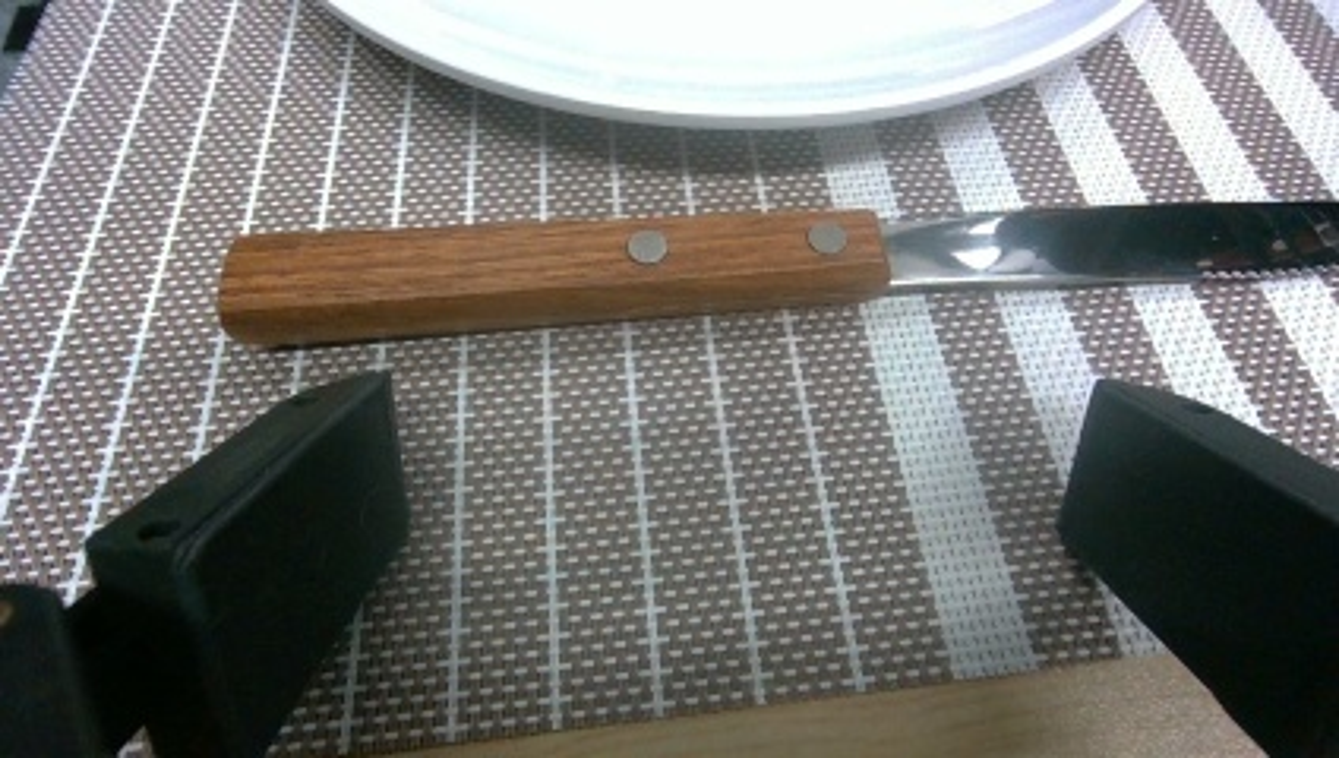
Looking at the picture, what's the actual width of the wooden handle at pixel <317, 288>?
1.4 cm
which is nearer, the white plate at pixel <727, 64> or the wooden handle at pixel <317, 288>
The wooden handle
How long would the wooden handle at pixel <317, 288> be if I held it up to a ruler?
9.7 cm
Say how far the white plate at pixel <727, 64> is from the wooden handle at pixel <317, 288>.
8.1 cm
